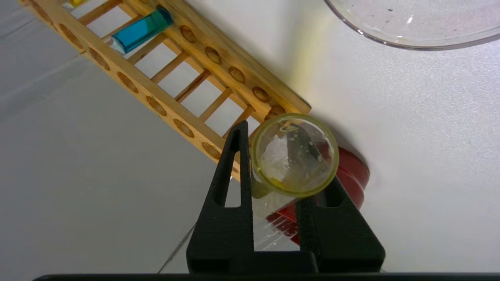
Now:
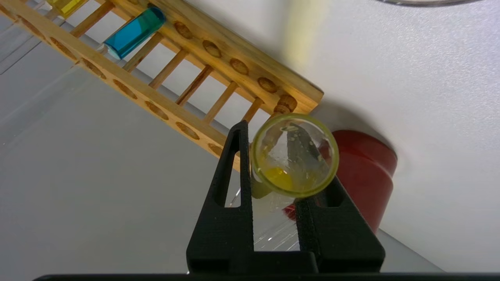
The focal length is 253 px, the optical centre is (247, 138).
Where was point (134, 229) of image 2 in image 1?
[110, 222]
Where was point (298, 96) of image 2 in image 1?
[288, 108]
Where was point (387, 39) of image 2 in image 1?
[371, 67]
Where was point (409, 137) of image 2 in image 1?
[381, 155]
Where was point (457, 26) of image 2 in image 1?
[426, 65]
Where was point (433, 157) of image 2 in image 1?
[400, 174]
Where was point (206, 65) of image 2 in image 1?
[204, 69]
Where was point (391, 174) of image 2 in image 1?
[363, 188]
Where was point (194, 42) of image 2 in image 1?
[197, 47]
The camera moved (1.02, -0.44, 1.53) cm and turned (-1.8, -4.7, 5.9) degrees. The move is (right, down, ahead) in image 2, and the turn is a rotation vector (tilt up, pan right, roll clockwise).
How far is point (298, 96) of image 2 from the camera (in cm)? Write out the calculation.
Match in image 1: (288, 108)
Lens distortion: small
With the camera's turn undone = (288, 108) rotated by (1.8, 4.7, -5.9) degrees = (306, 94)
Shift in x = 306 - 298 = 8 px, too small to triangulate
Depth ~ 21.3 cm
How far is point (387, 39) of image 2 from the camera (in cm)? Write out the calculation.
Match in image 1: (371, 67)
Lens distortion: small
With the camera's turn undone = (371, 67) rotated by (1.8, 4.7, -5.9) degrees = (390, 41)
Shift in x = 390 - 387 = 3 px, too small to triangulate
Depth ~ 14.4 cm
